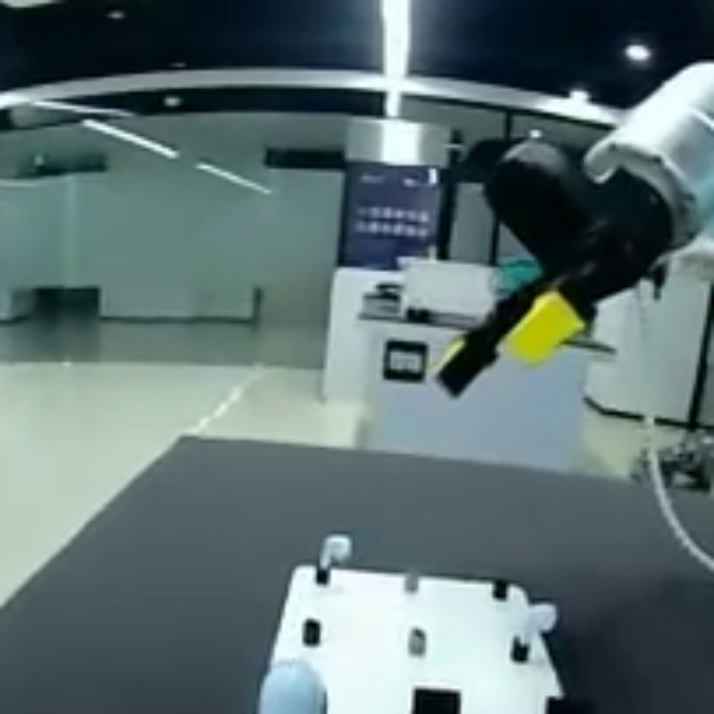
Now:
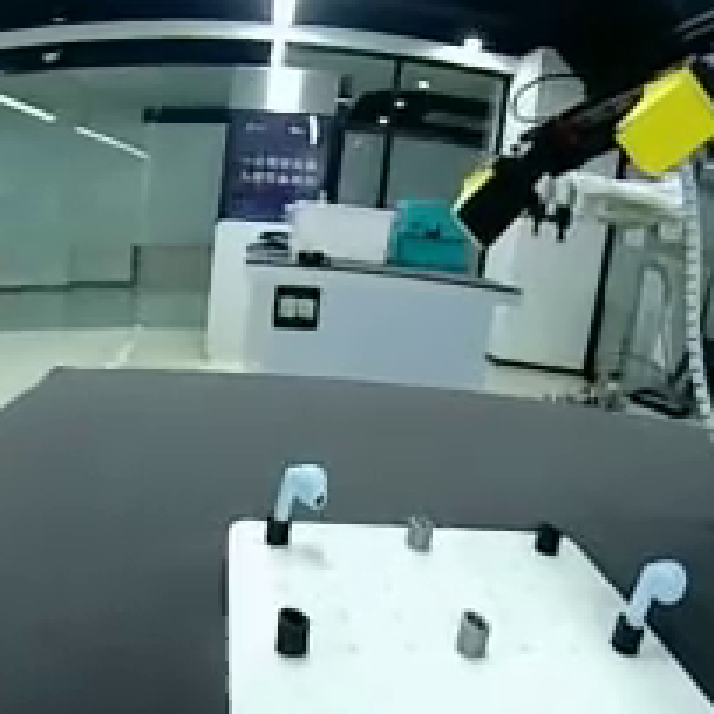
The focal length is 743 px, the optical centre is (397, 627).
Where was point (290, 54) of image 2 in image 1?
[404, 104]
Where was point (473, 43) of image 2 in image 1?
[579, 96]
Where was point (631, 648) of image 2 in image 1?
[521, 658]
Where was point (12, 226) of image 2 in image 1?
[137, 260]
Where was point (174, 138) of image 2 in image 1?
[294, 181]
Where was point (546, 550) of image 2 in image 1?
[498, 595]
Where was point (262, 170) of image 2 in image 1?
[377, 220]
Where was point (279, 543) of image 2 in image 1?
[322, 582]
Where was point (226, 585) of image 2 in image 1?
[283, 609]
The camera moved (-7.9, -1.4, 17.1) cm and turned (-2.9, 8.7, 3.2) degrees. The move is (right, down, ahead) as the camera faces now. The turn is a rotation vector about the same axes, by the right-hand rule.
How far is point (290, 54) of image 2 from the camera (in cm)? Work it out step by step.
Same point in image 1: (404, 104)
Lens distortion: too large to triangulate
Depth ≈ 364.4 cm
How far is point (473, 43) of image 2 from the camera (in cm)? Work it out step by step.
Same point in image 1: (579, 96)
Lens distortion: too large to triangulate
Depth ≈ 376.7 cm
